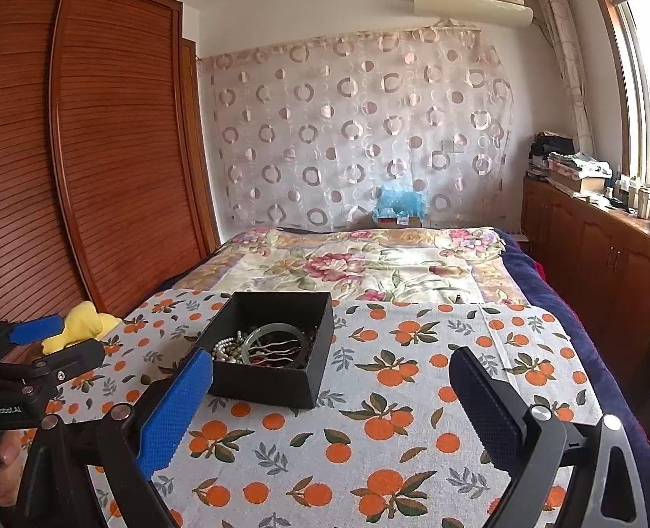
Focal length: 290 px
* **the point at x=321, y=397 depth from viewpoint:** 27 cm
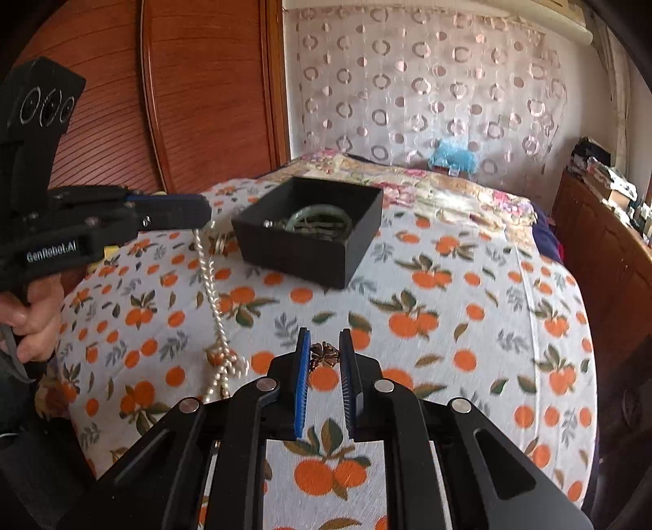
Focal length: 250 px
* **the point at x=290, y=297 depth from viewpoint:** 24 cm
